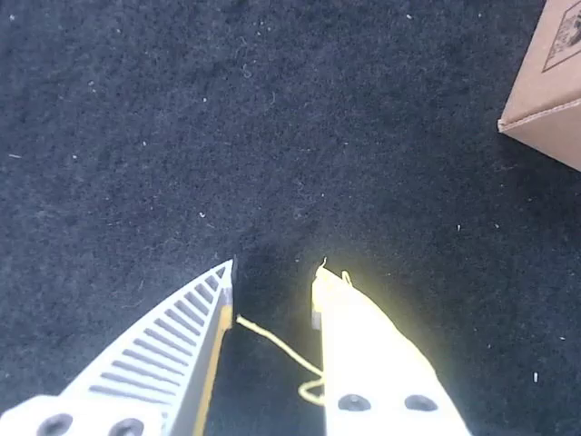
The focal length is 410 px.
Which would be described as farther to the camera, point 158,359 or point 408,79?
point 408,79

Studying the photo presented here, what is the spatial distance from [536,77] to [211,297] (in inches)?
4.86

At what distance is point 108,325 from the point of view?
0.431 ft

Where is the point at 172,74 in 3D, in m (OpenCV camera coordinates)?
(-0.036, -0.046, 0.138)

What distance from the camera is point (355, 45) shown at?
0.144m

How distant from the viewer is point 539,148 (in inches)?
5.72

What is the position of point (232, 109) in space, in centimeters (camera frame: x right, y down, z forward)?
(-1.6, -3.5, 13.9)

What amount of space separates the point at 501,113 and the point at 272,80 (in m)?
0.082

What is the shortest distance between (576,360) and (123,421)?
5.95 inches

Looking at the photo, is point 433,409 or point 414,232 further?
point 414,232

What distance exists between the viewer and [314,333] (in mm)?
137

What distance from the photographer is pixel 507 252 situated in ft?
0.473

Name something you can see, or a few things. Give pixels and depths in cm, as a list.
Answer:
- table [182,136]: 13.7 cm

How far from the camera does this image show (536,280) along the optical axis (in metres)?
0.144

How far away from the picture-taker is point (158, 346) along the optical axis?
0.286ft

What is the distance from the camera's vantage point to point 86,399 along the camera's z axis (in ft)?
0.237

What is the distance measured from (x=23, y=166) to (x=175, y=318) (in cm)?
7.8

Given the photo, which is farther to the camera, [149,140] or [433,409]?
[149,140]
